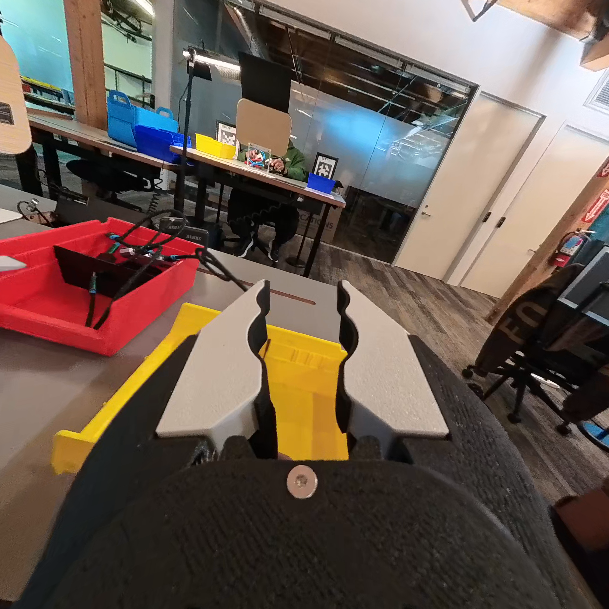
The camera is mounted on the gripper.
- Tell me which of pixel (529, 308) and pixel (299, 143) is more distant from the lens.
= pixel (299, 143)
- Tell me if pixel (327, 339) is beyond 0.3 meters from the camera. Answer yes or no.
= yes
- the camera and pixel (581, 508) more than 2 meters apart? Answer yes or no.
= no
